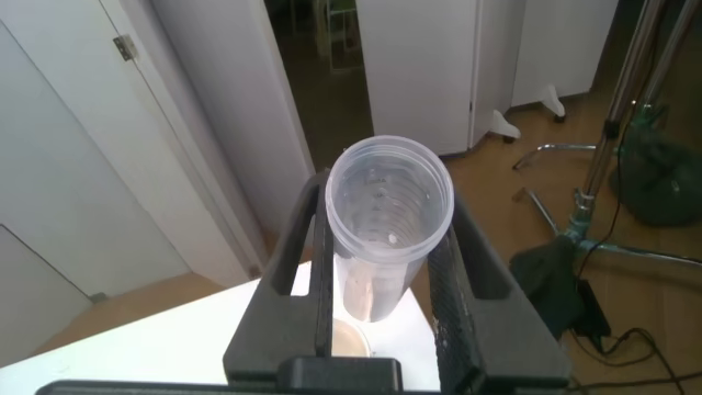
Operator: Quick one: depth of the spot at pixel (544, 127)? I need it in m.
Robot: 1.659 m
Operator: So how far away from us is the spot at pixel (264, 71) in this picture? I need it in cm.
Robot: 89.3 cm
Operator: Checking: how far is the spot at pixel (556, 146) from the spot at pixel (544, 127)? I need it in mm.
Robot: 270 mm
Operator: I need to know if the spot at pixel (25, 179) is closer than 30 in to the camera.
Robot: No
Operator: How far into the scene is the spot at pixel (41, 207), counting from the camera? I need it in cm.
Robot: 110.8 cm
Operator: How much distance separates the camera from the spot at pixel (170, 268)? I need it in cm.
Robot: 139.4 cm
